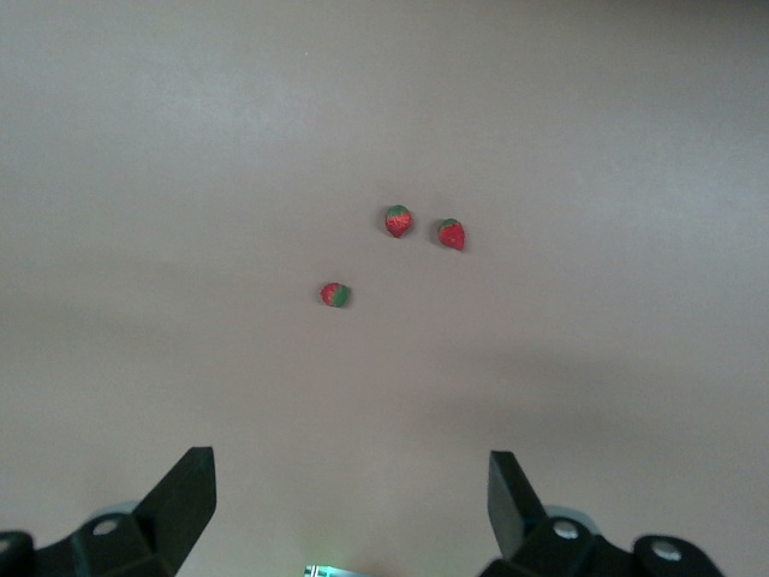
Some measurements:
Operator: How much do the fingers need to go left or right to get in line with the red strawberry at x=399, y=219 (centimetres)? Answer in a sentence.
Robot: Seen from the wrist camera, the red strawberry at x=399, y=219 is offset from the fingertips by 2.9 cm to the right.
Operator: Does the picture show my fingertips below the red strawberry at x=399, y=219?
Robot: Yes.
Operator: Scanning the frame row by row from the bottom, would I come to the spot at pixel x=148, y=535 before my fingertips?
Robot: Yes.
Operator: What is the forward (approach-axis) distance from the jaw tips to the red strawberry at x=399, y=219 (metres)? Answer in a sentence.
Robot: The gripper's remaining advance to be level with the red strawberry at x=399, y=219 is 0.403 m.
